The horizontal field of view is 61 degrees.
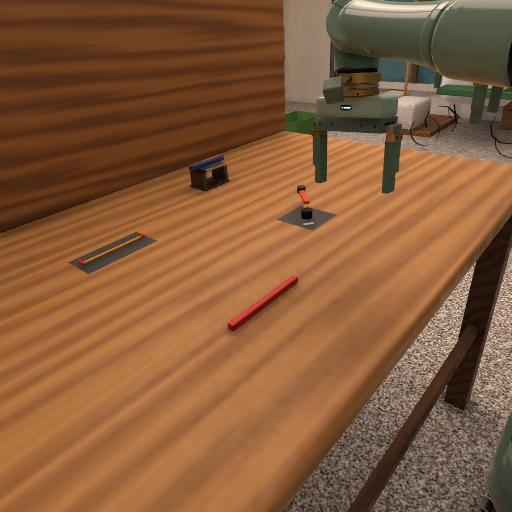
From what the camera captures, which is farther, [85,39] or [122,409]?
[85,39]

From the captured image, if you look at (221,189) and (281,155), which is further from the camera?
(281,155)

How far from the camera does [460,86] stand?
12.963 feet

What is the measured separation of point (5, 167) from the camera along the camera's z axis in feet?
2.994

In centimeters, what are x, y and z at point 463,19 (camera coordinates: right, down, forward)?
(18.7, -21.3, 39.0)

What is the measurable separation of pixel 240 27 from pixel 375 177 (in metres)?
0.622

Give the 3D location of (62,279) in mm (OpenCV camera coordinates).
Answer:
(-342, 42, 765)

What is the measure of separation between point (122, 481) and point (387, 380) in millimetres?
1391

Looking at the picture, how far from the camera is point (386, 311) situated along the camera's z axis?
63.8 cm

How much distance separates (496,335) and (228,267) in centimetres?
153.2

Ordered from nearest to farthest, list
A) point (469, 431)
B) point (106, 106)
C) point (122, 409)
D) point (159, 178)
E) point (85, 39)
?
point (122, 409) < point (85, 39) < point (106, 106) < point (159, 178) < point (469, 431)

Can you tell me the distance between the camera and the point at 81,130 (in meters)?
1.015

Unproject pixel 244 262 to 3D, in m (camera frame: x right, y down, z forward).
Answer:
(-0.021, 0.012, 0.784)

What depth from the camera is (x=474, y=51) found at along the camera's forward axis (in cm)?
38.8

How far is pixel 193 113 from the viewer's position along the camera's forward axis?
4.116ft

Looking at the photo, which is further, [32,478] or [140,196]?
[140,196]

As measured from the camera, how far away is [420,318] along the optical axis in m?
0.628

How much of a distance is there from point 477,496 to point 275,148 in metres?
1.200

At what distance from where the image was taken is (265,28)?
1377 mm

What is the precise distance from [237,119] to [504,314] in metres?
1.475

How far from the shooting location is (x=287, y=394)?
511mm

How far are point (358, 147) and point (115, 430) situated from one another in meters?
1.147

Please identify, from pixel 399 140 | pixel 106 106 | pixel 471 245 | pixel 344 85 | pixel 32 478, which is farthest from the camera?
pixel 106 106
